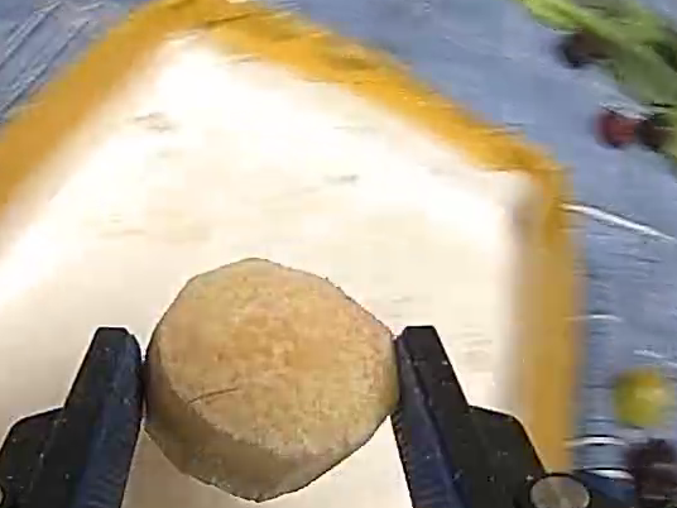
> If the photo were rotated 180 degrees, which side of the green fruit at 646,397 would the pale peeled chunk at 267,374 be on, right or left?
right
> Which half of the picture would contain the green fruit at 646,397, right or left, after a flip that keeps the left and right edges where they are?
right
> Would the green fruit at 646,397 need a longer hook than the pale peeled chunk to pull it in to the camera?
yes
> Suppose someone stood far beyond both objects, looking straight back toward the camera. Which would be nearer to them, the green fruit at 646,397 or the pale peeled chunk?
the green fruit
